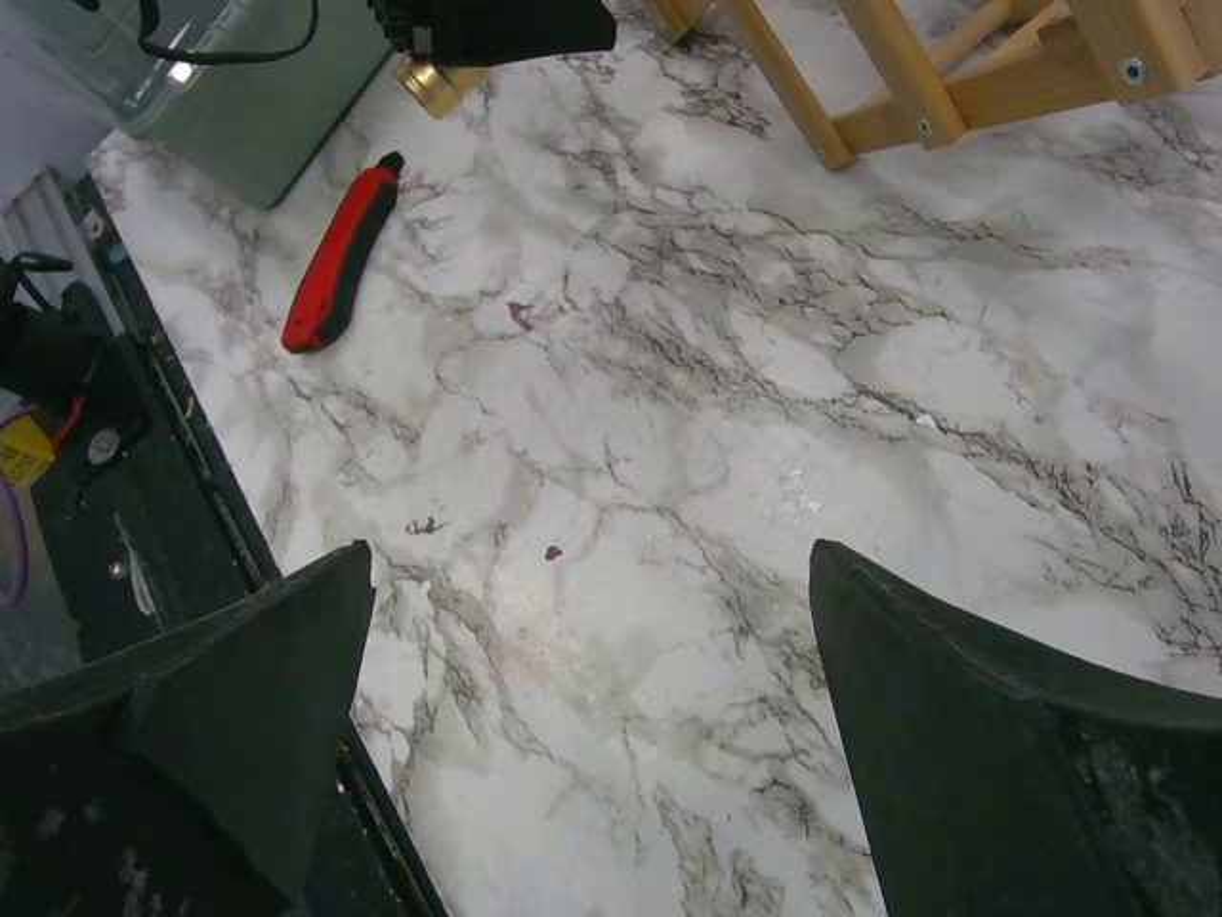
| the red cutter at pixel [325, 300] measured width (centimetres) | 3 |
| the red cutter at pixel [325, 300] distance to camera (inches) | 19 |
